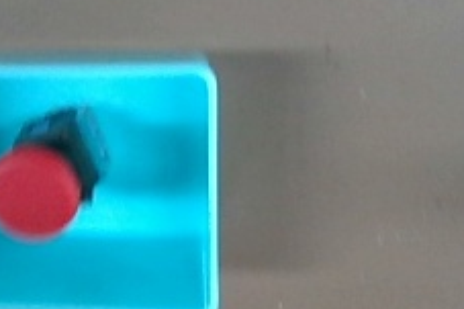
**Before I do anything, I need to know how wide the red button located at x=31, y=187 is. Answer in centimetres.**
3.7 centimetres.

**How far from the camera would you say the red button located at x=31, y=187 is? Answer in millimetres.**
310 millimetres.

